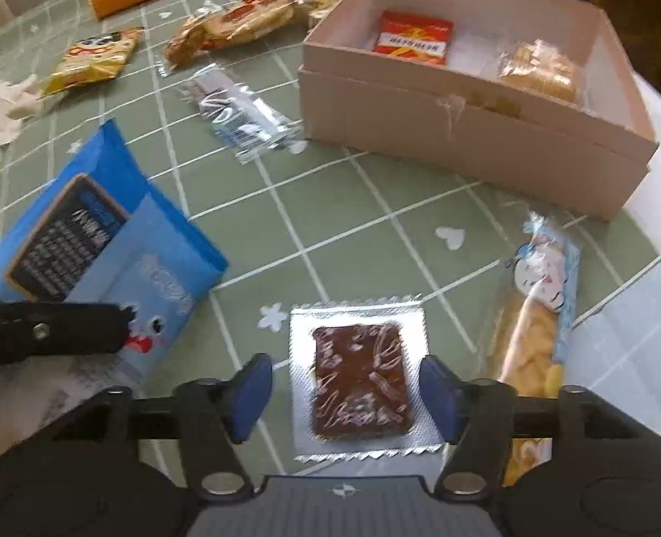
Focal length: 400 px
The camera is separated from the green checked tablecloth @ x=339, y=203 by 22 cm.
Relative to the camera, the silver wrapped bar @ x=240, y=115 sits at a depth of 26 cm.
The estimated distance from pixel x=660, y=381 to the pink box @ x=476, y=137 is 17 cm.
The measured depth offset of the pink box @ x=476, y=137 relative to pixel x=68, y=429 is 14 cm.
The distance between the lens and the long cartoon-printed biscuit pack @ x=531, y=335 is 15 cm.
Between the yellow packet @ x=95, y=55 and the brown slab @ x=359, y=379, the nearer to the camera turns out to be the brown slab.
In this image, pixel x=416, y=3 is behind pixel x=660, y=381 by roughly 15 cm.
